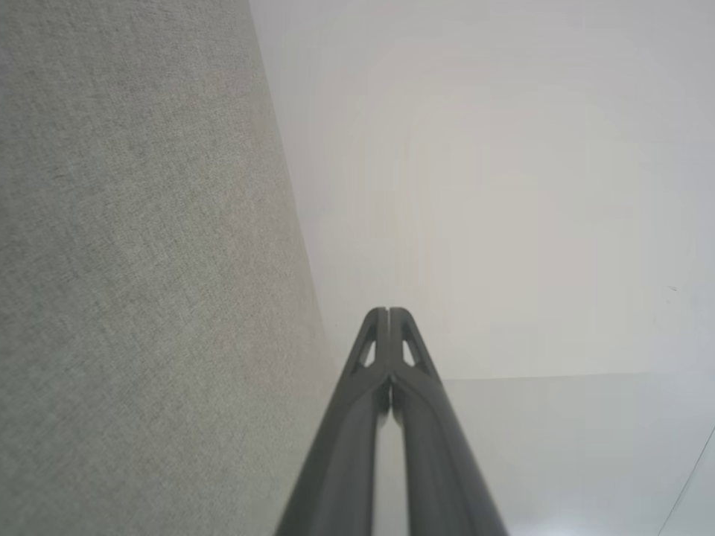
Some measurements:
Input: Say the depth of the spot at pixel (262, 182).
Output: About 322 millimetres.
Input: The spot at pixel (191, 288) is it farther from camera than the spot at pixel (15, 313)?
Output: Yes.
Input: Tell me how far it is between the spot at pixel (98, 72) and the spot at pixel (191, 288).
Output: About 113 millimetres.
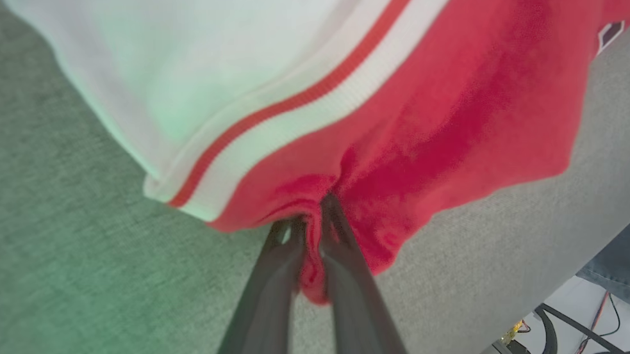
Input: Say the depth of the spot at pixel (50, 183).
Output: About 74 millimetres.
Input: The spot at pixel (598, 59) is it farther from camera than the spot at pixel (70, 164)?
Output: Yes.
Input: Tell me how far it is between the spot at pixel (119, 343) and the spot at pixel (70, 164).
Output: About 56 millimetres.
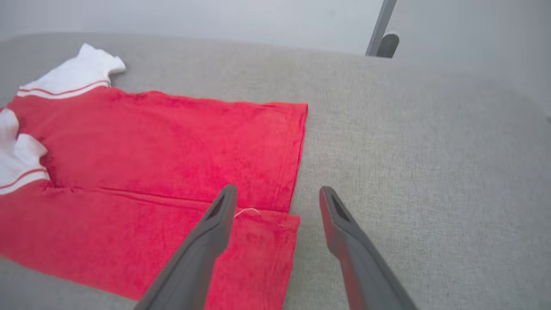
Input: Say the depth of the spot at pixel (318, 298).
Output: About 180 millimetres.
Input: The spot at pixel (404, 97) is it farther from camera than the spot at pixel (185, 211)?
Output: Yes.
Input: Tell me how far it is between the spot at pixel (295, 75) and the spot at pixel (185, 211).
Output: About 228 millimetres.
